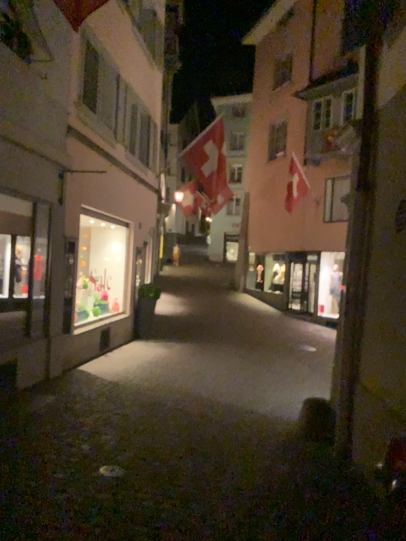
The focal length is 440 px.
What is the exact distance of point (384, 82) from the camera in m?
4.18

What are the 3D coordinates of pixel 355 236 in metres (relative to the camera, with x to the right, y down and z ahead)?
(1.53, -0.28, 4.42)

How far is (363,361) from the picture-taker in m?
3.98

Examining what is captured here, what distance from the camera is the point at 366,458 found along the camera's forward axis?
3.55 metres

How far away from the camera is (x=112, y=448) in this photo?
4008 millimetres

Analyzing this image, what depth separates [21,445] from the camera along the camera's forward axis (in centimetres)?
381

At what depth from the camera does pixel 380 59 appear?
4191 mm

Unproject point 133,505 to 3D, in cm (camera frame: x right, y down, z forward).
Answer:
(-47, 165, 304)

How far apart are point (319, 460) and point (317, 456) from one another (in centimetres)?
10

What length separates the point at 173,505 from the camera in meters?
3.08

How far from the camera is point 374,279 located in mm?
4148

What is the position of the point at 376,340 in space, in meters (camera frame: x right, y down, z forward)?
(1.56, 0.68, 3.97)

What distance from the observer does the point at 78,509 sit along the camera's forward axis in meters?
2.89

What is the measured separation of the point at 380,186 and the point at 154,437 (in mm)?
3300
